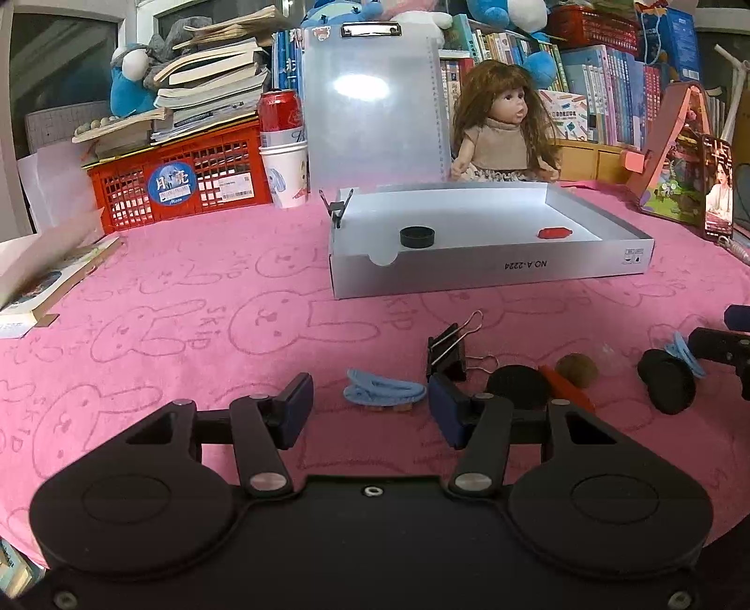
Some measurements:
A gripper closing on the blue clip needs an opening of about 1.5 centimetres.
Tip to tip, the blue clip measures about 3.8 centimetres.
